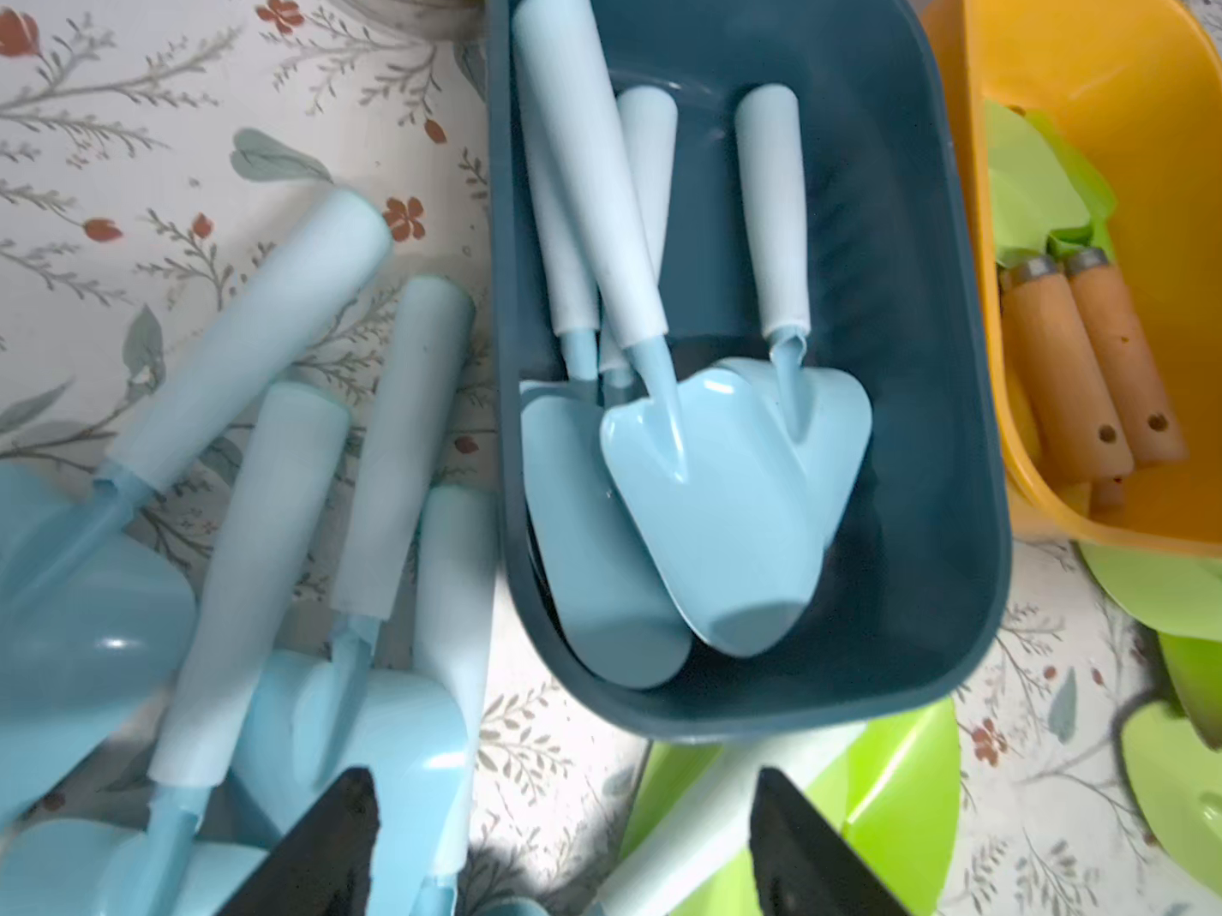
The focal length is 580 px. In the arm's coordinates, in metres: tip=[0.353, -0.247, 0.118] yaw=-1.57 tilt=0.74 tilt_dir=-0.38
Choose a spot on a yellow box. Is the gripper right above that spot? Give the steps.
Yellow box: pixel (1161, 133)
Spot straight below the gripper: (474, 710)
Offset right in the image ≈ 0.323 m
Offset up in the image ≈ 0.237 m
Image right, in the arm's axes = (cos(yaw), sin(yaw)) = (cos(-1.57), sin(-1.57)) = (0.001, -1.000)
Image up, in the arm's axes = (-sin(yaw), cos(yaw)) = (1.000, 0.001)
Move = offset right · image right + offset up · image up = 0.323 · (0.001, -1.000) + 0.237 · (1.000, 0.001) = (0.237, -0.323) m
Goal = tip + move = (0.353, -0.247) + (0.237, -0.323) = (0.590, -0.570) m
Distance to move = √(0.237² + (-0.323)²) = 0.401 m
Lined up (within 0.02 m)? 0.401 ≥ 0.02, so no
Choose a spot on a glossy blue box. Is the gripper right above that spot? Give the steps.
Glossy blue box: pixel (921, 313)
Spot straight below the gripper: (474, 710)
Offset right in the image ≈ 0.155 m
Offset up in the image ≈ 0.125 m
Image right, in the arm's axes = (cos(yaw), sin(yaw)) = (cos(-1.57), sin(-1.57)) = (0.001, -1.000)
Image up, in the arm's axes = (-sin(yaw), cos(yaw)) = (1.000, 0.001)
Move = offset right · image right + offset up · image up = 0.155 · (0.001, -1.000) + 0.125 · (1.000, 0.001) = (0.125, -0.155) m
Goal = tip + move = (0.353, -0.247) + (0.125, -0.155) = (0.478, -0.402) m
Distance to move = √(0.125² + (-0.155)²) = 0.199 m
Lined up (within 0.02 m)? 0.199 ≥ 0.02, so no
